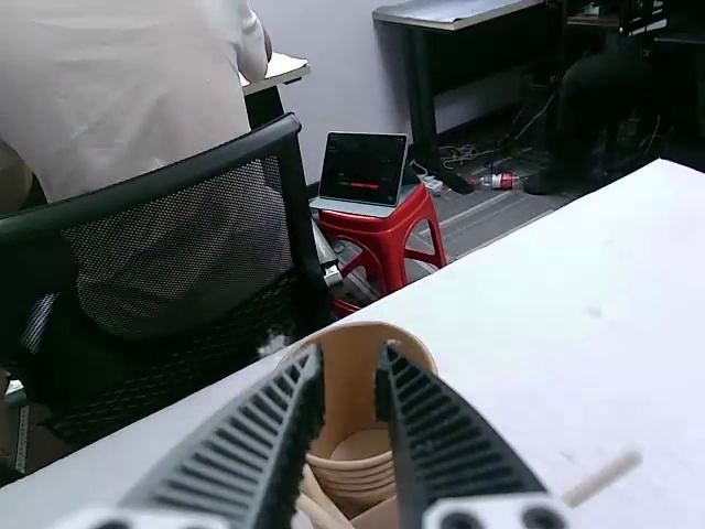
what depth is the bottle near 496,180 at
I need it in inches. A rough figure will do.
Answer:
79 inches.
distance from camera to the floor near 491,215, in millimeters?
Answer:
Approximately 1858 millimeters.
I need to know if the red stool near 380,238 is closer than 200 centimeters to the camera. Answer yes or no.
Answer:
Yes
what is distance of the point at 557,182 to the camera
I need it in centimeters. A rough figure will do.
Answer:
Looks like 187 centimeters.
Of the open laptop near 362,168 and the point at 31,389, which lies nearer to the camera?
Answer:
the point at 31,389
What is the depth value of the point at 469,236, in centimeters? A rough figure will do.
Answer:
Roughly 179 centimeters.
